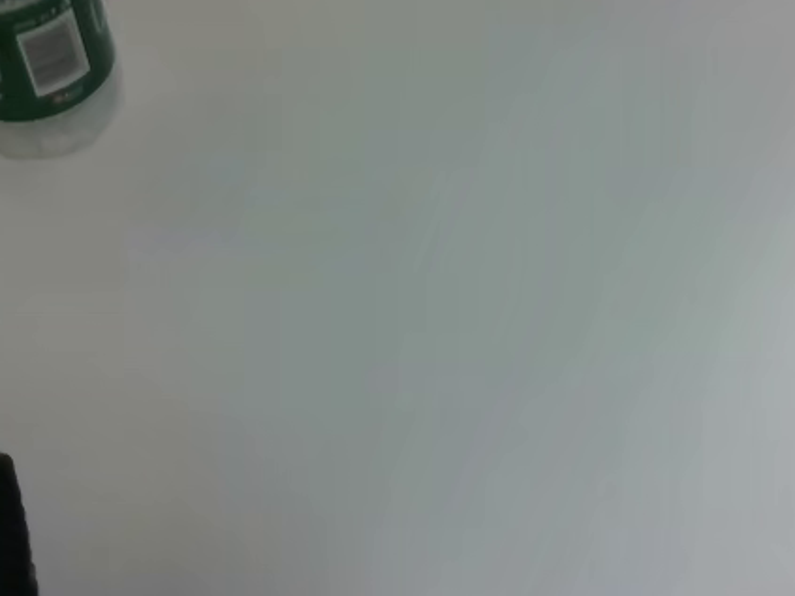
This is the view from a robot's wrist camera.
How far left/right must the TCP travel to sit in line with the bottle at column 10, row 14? Something like 15.3 centimetres left.
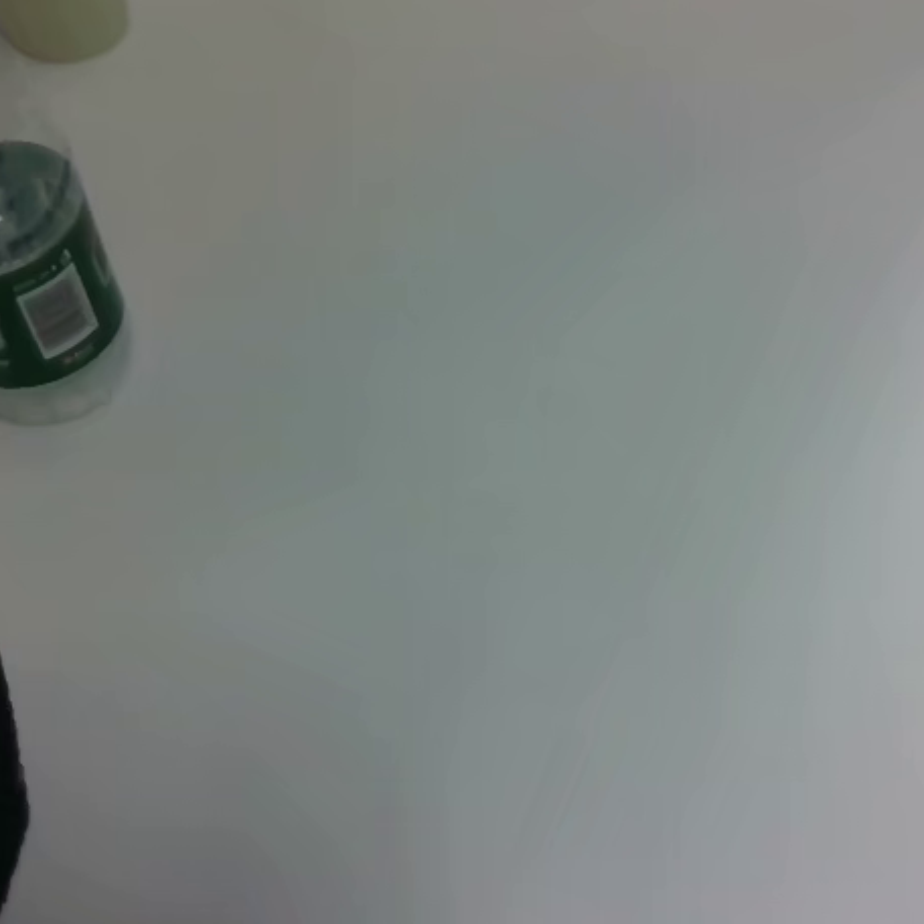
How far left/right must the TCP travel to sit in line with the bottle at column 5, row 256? Something like 15.2 centimetres left.
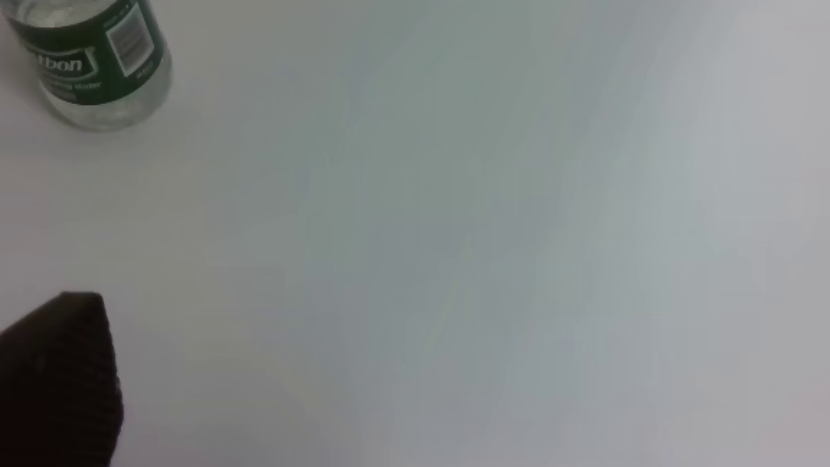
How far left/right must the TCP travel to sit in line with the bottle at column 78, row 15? Something like 16.0 centimetres left.
